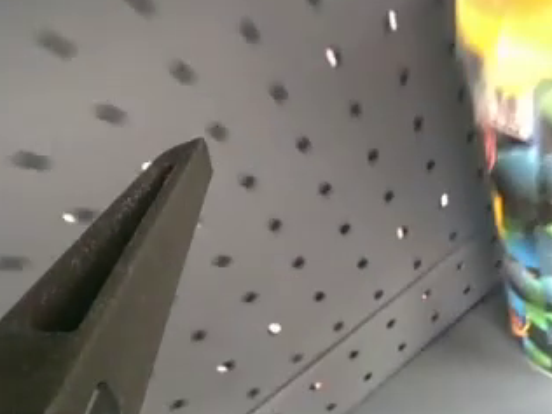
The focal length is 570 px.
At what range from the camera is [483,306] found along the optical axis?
0.325m

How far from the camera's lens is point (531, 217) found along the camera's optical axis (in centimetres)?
20.3

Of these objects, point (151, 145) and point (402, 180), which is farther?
point (402, 180)

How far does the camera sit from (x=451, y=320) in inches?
12.65

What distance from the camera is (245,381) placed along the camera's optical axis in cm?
26.6

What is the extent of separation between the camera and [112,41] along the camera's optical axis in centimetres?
17.3

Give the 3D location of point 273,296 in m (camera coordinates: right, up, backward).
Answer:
(0.000, -0.038, -0.251)

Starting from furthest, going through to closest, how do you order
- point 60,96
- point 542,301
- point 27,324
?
point 542,301 > point 60,96 > point 27,324

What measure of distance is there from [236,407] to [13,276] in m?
0.121

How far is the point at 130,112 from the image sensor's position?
18.6cm

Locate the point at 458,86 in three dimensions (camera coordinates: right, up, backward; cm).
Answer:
(8.1, 5.4, -24.2)

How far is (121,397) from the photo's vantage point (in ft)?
0.308

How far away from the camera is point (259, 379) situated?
0.270 metres

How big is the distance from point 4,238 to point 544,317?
21.3 cm

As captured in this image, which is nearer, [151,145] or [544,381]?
[151,145]

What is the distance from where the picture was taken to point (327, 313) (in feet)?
0.889

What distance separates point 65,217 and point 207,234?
4.9cm

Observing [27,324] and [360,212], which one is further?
[360,212]

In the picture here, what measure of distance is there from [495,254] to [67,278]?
0.270m

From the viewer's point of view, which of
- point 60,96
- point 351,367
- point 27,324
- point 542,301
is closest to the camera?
point 27,324

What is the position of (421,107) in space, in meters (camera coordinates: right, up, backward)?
(0.063, 0.043, -0.238)

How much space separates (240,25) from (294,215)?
0.081m

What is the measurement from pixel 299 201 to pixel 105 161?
76mm
